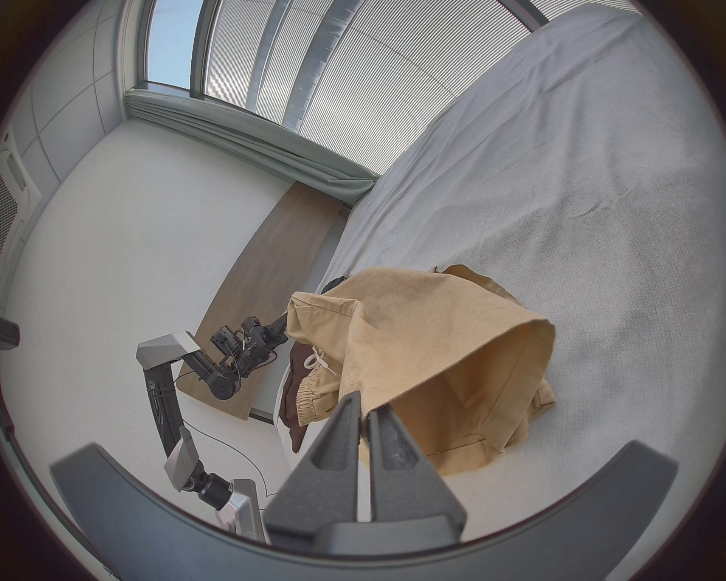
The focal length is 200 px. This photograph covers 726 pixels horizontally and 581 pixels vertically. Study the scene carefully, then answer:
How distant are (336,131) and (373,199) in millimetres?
547

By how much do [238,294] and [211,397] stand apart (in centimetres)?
52.9

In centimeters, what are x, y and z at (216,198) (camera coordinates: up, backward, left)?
(60.3, -102.3, 95.8)

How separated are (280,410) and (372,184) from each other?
1.27 m

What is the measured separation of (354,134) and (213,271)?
44.48 inches

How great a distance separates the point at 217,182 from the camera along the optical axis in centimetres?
104.9

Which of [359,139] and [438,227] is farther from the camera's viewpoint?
[359,139]

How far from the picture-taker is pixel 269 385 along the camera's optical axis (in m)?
0.87

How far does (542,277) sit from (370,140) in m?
1.25

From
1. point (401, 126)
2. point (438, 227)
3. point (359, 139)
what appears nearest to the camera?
point (438, 227)

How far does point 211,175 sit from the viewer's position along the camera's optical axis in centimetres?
103.8

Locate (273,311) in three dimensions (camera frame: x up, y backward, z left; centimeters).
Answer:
(-11.0, -97.4, 46.7)

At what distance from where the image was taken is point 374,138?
3.246 feet

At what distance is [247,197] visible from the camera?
3.708 feet

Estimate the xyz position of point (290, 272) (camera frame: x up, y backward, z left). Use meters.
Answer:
(0.102, -1.081, 0.414)

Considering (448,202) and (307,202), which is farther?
(307,202)

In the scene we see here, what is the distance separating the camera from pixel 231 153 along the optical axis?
3.792 ft

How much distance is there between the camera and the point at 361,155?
3.634ft

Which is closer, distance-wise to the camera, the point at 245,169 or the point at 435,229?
the point at 435,229

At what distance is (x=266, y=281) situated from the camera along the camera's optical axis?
1002mm

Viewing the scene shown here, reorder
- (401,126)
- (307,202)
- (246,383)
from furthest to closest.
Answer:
(307,202) → (401,126) → (246,383)

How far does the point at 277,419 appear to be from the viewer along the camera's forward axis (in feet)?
2.33

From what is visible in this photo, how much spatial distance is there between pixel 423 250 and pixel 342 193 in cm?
108.9
